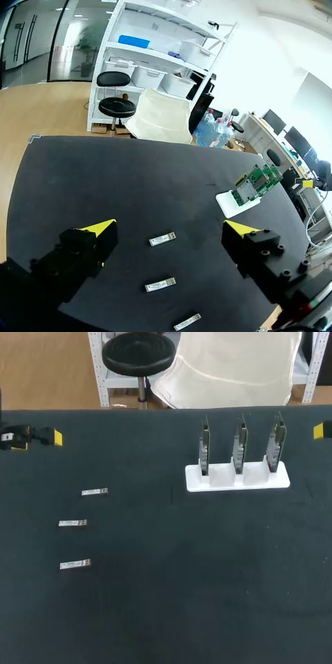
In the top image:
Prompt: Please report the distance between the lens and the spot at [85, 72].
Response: The depth of the spot at [85, 72] is 228.5 cm.

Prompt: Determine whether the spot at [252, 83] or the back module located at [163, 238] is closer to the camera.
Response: Comparing the spot at [252, 83] and the back module located at [163, 238], the smaller distance from the camera belongs to the back module located at [163, 238].

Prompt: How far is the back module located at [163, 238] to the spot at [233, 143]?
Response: The actual distance between the back module located at [163, 238] and the spot at [233, 143] is close to 297.6 cm.

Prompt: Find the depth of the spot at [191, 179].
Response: Relative to the camera, the spot at [191, 179] sits at a depth of 42.0 cm.

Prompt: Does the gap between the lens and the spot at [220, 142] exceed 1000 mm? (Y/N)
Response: Y.

